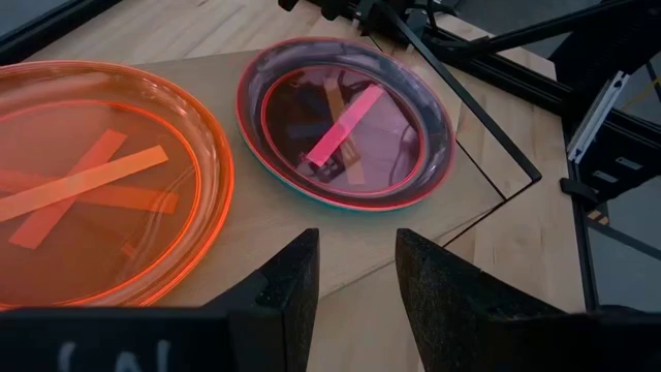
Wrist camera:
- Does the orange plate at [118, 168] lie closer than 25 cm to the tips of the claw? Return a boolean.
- true
